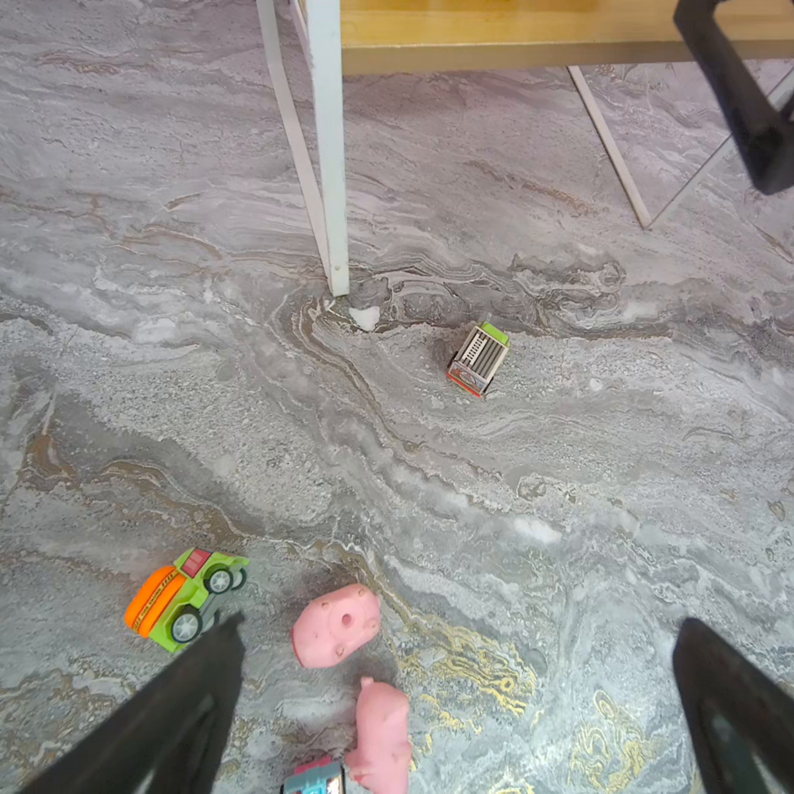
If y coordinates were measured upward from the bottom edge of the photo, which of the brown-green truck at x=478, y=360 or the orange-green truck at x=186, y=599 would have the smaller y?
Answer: the orange-green truck
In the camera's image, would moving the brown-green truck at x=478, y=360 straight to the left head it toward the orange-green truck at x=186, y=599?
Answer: yes
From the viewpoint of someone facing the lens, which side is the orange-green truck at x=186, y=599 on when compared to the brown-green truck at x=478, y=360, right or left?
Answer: right
